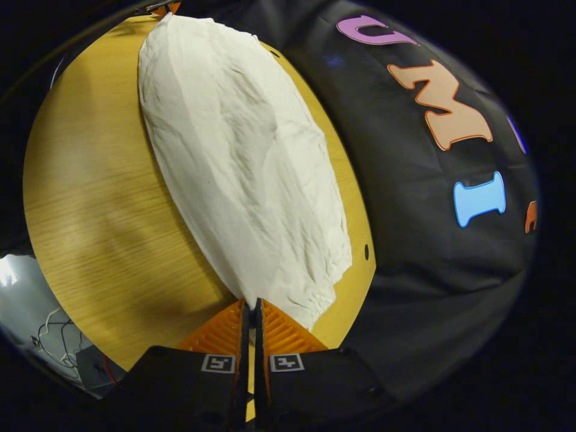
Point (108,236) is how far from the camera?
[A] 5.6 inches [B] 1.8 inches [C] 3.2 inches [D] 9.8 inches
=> C
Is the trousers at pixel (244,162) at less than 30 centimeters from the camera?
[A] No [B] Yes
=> B
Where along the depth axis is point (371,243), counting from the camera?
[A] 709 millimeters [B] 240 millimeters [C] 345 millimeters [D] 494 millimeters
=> A
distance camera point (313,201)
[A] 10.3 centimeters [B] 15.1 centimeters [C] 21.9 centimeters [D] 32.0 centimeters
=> D
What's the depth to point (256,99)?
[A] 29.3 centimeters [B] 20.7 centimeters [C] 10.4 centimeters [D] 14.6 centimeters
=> B
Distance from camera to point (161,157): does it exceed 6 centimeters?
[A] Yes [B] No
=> A
